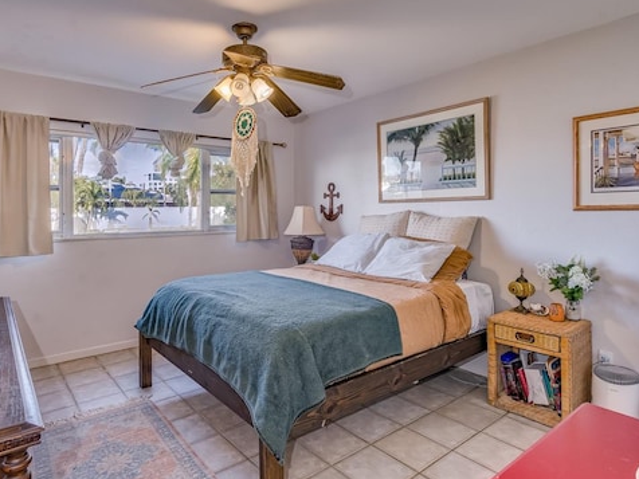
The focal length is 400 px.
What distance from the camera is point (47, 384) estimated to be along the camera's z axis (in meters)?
2.96

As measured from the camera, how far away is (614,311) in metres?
2.81

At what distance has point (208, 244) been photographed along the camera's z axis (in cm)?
432

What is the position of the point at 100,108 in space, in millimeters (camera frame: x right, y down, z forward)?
(-2027, -1213, 3514)

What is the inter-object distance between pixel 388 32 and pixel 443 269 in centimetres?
171

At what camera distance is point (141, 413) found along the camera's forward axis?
8.55 feet

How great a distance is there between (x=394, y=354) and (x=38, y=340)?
3008 mm

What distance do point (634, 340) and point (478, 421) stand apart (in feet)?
3.54

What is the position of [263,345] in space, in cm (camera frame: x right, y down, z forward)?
(-27, 49, 188)

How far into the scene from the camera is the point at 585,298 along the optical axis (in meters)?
2.93

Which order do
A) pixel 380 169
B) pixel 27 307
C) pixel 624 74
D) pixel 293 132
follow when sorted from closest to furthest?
pixel 624 74 < pixel 27 307 < pixel 380 169 < pixel 293 132

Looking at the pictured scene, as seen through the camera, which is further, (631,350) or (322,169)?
(322,169)

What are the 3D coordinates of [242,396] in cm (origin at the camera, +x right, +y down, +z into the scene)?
(-37, 74, 189)

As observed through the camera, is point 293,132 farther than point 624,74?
Yes

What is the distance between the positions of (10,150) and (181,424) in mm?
2554

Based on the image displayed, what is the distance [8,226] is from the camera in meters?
3.04

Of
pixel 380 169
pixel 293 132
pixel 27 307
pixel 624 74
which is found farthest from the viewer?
pixel 293 132

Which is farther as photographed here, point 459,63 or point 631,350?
point 459,63

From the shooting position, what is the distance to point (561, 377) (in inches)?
105

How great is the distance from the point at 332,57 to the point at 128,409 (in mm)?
2928

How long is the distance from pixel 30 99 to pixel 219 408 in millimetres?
2944

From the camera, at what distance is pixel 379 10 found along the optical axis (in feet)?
7.87

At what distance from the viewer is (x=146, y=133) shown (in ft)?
12.5
